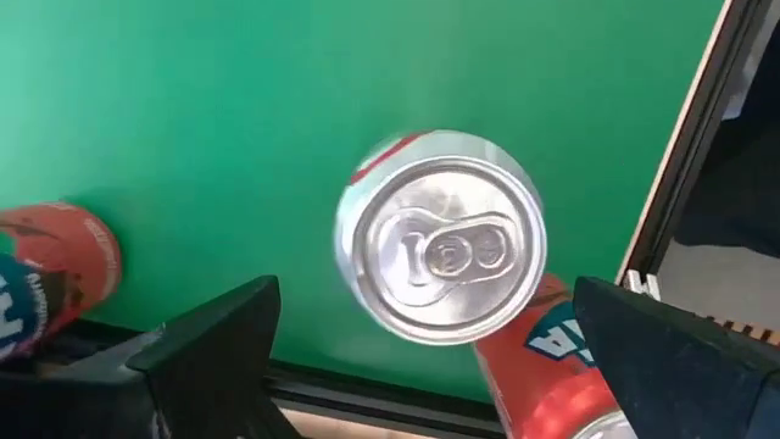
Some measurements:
Q: Where does the silver-topped can at (441, 251) sit laterally compared with the fingertips? Use centimeters. Format: JSON Positive means right.
A: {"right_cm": 0.3}
Q: What vertical correction in the tool frame aligns the tool tip with the silver-topped can at (441, 251)? Use centimeters. Format: JSON Positive means down.
A: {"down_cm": -1.1}
Q: In this picture, how far from the camera is the silver-topped can at (441, 251)? Use centimeters. Format: JSON
A: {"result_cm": 10.8}
